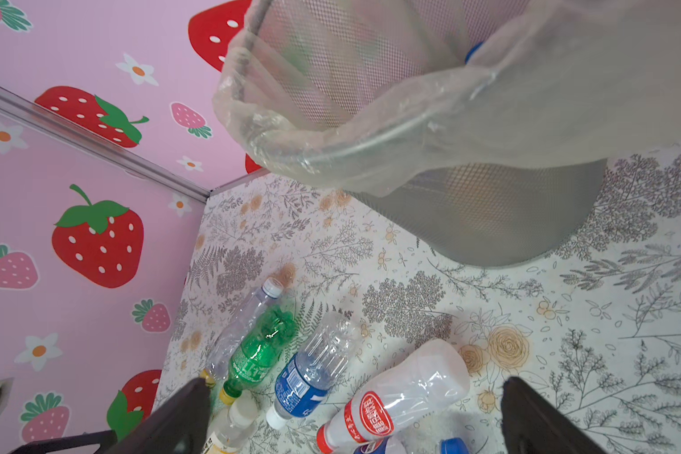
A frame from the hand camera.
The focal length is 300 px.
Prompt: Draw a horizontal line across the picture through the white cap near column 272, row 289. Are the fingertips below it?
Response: Yes.

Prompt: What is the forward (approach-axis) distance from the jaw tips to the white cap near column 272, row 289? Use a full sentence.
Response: Along the gripper's pointing direction, the white cap near column 272, row 289 lies ahead of the fingertips by 34.3 centimeters.

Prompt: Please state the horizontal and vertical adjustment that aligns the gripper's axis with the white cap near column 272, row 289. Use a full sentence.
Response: The in-plane displacement from the gripper axis to the white cap near column 272, row 289 amounts to 13.4 centimeters left and 22.6 centimeters down.

